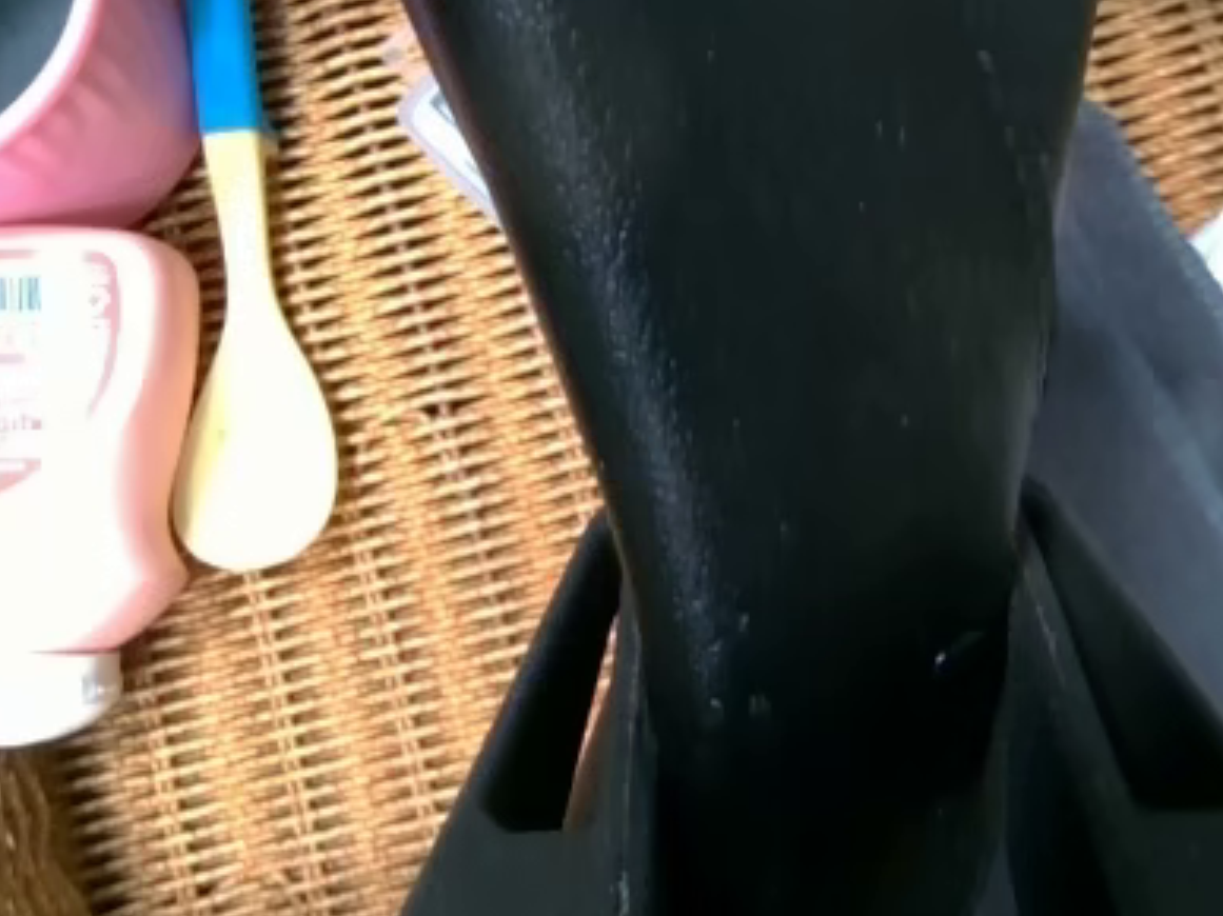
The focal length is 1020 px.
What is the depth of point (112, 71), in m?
0.208
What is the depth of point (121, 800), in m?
0.243
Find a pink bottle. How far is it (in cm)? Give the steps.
Location: (64, 301)
Edges: (66, 229), (66, 734)
Span in the image = 734 − 229 = 505 px
Real span ≈ 11.0 cm
Depth = focal length × real span ÷ span in the image = 1020 × 11.0 ÷ 505 = 22.2 cm
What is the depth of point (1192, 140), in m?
0.243
